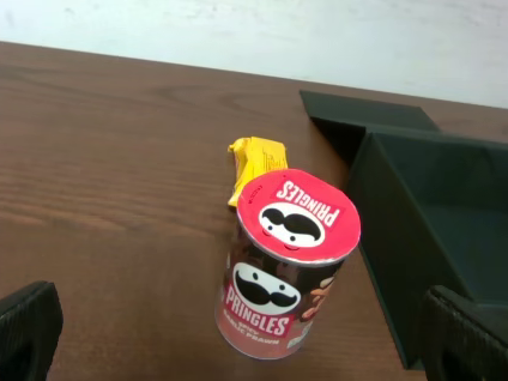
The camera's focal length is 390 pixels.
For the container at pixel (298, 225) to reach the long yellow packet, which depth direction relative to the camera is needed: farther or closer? farther
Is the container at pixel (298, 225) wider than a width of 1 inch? yes
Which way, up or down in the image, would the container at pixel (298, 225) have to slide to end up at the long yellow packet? up
